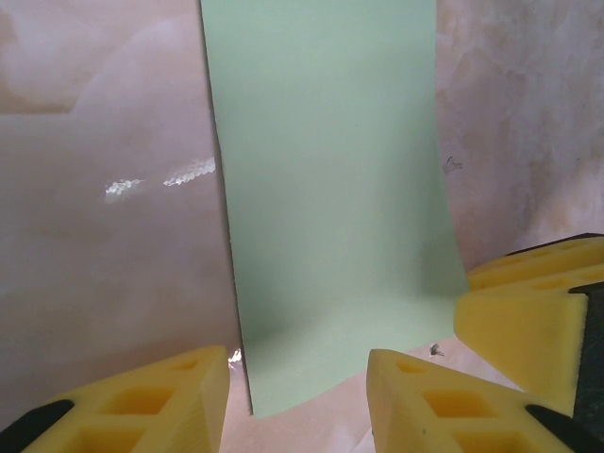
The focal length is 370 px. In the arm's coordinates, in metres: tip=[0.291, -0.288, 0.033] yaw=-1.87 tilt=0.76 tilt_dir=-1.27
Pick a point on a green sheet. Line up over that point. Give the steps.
Green sheet: at (346, 261)
Spot straight below the gripper: (259, 343)
Gap right in the picture ≈ 0.034 m
Gap up in the picture ≈ 0.022 m
Picture right, in the arm's axes = (cos(yaw), sin(yaw)) = (cos(-1.87), sin(-1.87)) = (-0.295, -0.956)
Picture up, in the arm's axes = (-sin(yaw), cos(yaw)) = (0.956, -0.295)
Move = gap right * picture right + gap up * picture up = 0.034 * (-0.295, -0.956) + 0.022 * (0.956, -0.295) = (0.011, -0.039) m
Goal = tip + move = (0.291, -0.288) + (0.011, -0.039) = (0.302, -0.327) m
Distance to move = sqrt(0.011^2 + (-0.039)^2) = 0.041 m
Lined up before moving (within 0.02 m)? 0.041 >= 0.02, so no
